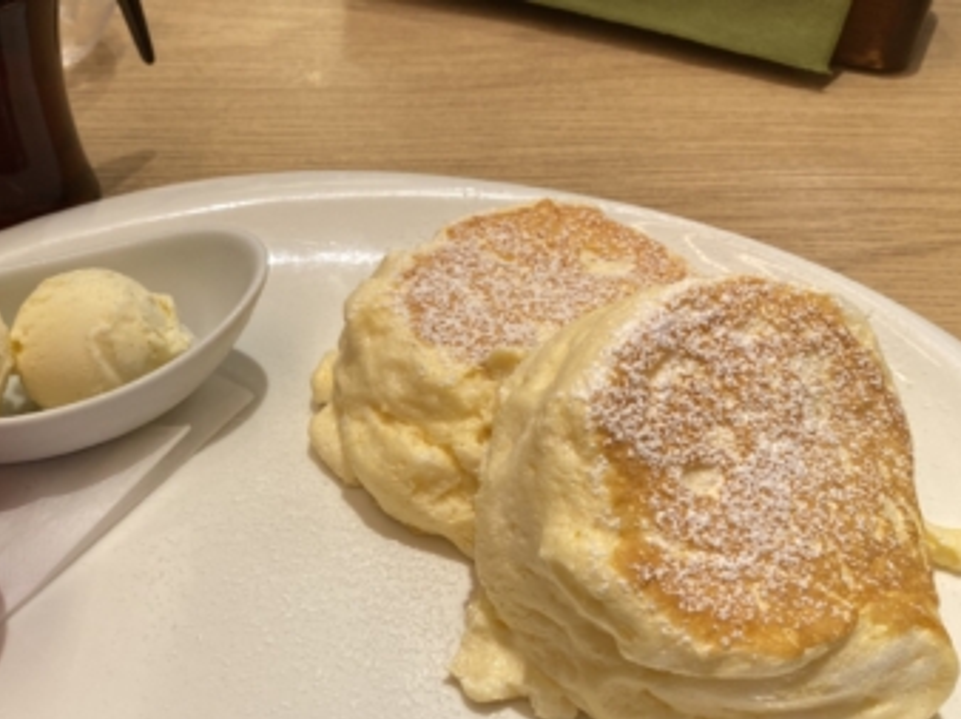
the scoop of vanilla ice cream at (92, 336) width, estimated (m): 0.045
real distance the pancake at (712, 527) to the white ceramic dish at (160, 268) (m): 0.194
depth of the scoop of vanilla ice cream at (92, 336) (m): 0.387
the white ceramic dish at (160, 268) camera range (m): 0.434
